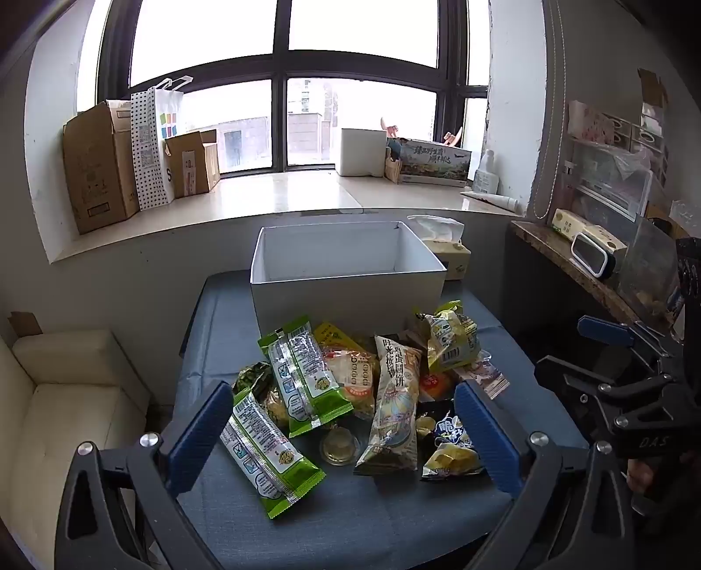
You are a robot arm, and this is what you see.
- Say which is nearer to the lens: the blue-covered table at (351, 526) or the side shelf at (570, 258).
- the blue-covered table
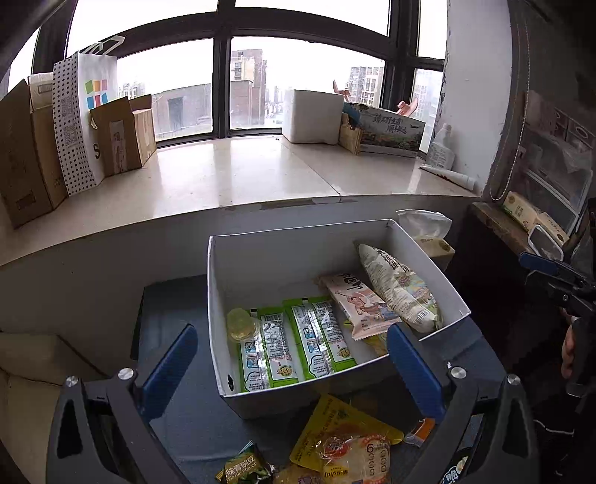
- Say which is nearer to the lens: the box at (298, 257) or point (295, 442).
- point (295, 442)
